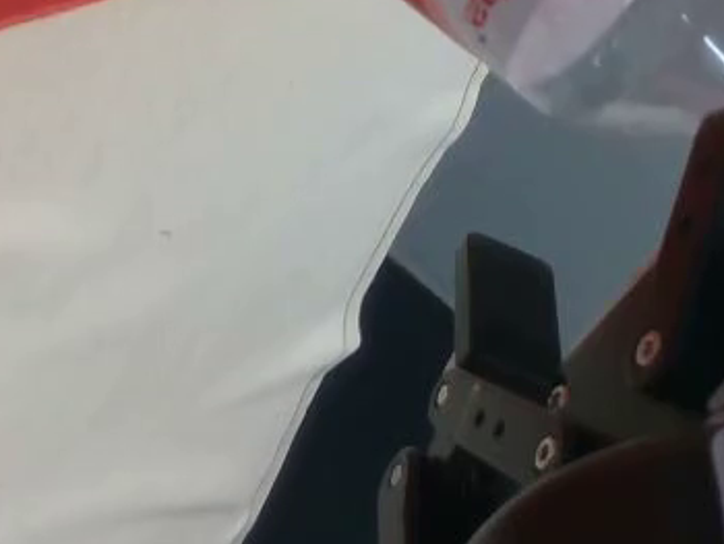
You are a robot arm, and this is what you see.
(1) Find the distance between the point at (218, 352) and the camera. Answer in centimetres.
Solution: 75.1
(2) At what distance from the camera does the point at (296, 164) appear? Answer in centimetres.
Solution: 64.7
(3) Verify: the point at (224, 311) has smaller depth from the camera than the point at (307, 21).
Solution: no
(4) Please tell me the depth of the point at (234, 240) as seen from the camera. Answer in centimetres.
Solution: 65.4
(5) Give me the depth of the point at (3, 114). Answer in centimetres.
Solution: 42.8
